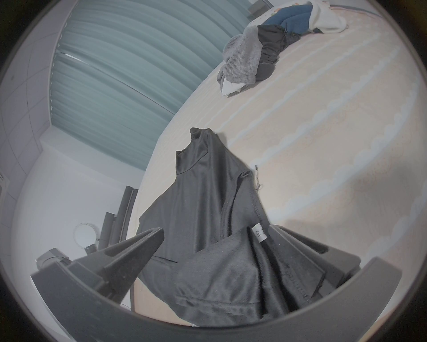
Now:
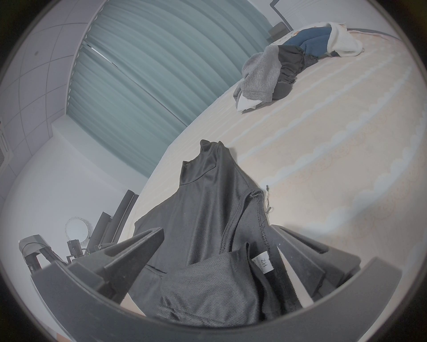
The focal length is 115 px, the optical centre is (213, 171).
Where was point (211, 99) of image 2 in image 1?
[195, 84]
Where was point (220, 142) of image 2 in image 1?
[209, 129]
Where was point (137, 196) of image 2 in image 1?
[136, 190]
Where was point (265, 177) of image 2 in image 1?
[254, 158]
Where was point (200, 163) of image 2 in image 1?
[193, 151]
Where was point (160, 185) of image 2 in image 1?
[157, 178]
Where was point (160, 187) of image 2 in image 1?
[157, 179]
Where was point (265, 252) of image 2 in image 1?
[258, 224]
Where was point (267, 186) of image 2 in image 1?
[255, 165]
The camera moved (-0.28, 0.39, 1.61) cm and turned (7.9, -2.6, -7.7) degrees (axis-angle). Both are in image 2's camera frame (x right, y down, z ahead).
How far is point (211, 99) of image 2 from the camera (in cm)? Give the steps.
In image 1: (195, 84)
Lens distortion: too large to triangulate
Depth by eye: about 130.0 cm
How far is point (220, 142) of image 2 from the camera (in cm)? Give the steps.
In image 1: (209, 129)
Lens distortion: small
With the camera's turn undone = (209, 129) rotated by (-7.9, 2.6, 7.7) degrees = (219, 146)
Shift in y = 146 - 142 = 4 px, too small to triangulate
Depth by eye: about 23.5 cm
